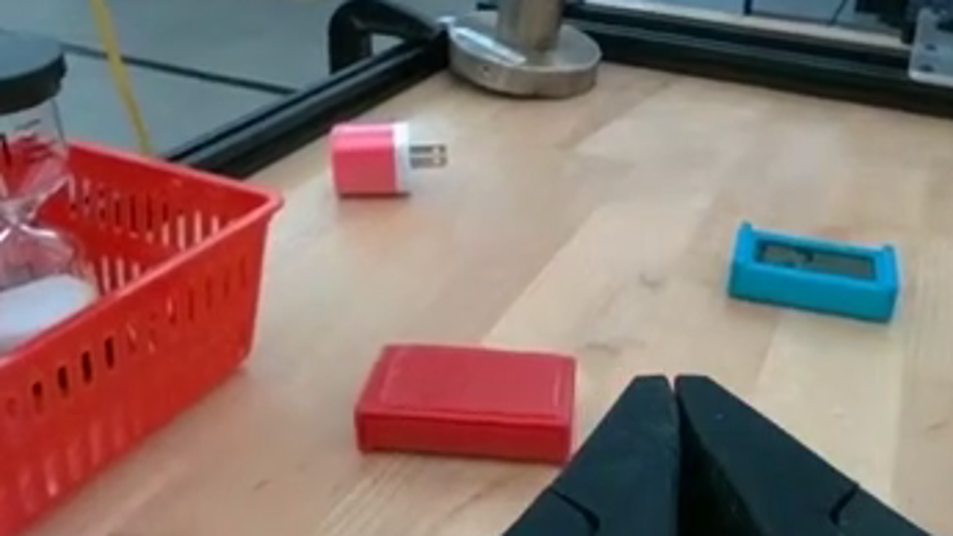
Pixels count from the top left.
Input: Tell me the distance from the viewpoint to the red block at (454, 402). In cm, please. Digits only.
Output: 25.4
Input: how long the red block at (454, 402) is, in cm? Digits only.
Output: 6.0
